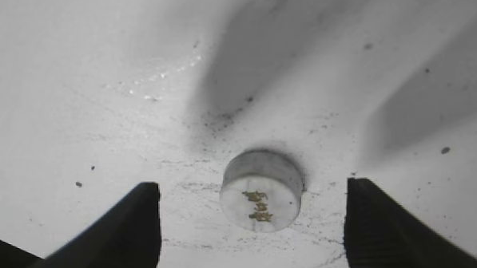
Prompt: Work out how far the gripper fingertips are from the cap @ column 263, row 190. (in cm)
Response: The cap @ column 263, row 190 sits 1.2 centimeters from the gripper's fingertips.

